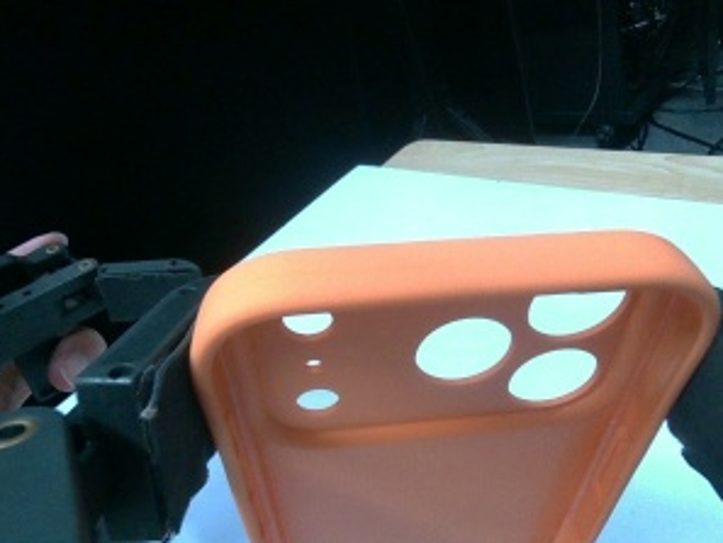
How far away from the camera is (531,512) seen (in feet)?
0.349

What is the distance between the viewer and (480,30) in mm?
1377

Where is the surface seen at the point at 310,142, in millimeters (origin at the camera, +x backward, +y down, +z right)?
(-1348, -325, -128)

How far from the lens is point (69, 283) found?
0.686 feet

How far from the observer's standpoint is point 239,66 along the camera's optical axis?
115.6 centimetres

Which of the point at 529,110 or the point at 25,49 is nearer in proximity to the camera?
the point at 25,49

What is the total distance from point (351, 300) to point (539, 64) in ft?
5.422

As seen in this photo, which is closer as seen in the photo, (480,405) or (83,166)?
(480,405)

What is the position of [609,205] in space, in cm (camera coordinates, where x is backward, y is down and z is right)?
(-40.9, -5.2, 19.6)

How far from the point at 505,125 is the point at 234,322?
1.587 m

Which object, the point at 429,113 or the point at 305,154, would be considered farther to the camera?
the point at 429,113

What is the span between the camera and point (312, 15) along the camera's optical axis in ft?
4.236

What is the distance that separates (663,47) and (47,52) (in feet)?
5.325

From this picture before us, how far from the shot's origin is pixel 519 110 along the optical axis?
1474 mm

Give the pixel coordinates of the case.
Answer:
(446, 473)

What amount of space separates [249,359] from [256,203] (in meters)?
1.205

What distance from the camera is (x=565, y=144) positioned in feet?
5.365

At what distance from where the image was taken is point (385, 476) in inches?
3.68
